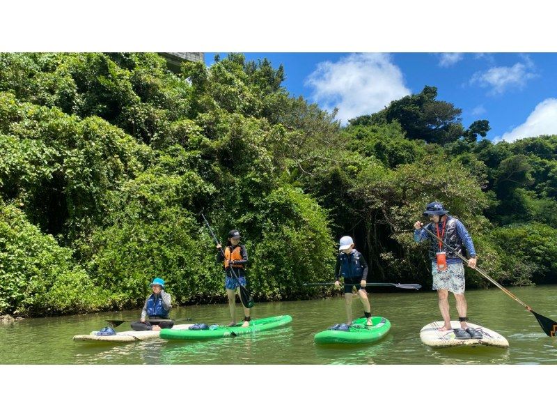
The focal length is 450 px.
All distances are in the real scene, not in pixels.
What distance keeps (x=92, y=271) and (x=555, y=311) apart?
12304mm

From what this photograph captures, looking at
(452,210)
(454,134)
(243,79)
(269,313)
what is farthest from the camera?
(454,134)

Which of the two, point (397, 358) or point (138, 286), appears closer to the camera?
point (397, 358)

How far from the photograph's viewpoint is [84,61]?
17.2 metres

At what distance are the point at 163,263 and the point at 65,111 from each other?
733 centimetres

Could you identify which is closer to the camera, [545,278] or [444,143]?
[545,278]

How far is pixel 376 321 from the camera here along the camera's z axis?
7918mm

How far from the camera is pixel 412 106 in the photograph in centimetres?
4050

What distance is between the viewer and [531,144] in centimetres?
4075

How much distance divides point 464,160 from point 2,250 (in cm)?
2672

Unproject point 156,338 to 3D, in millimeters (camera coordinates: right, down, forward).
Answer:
(-2132, 2266, 7781)

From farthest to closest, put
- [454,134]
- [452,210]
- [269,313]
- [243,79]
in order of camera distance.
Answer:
[454,134]
[243,79]
[452,210]
[269,313]

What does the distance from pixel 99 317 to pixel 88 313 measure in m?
1.05

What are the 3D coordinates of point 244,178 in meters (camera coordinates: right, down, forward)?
(-1.21, -1.06, 16.02)

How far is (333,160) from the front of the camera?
64.4 feet

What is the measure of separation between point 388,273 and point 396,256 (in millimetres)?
802

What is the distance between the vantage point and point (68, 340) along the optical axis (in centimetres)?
770

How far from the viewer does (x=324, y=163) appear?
19781 millimetres

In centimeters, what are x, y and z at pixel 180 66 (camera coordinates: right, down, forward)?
(-494, -715, 2252)

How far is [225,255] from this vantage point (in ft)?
27.6

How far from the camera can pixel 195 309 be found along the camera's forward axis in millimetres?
13180

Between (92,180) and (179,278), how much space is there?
414 cm
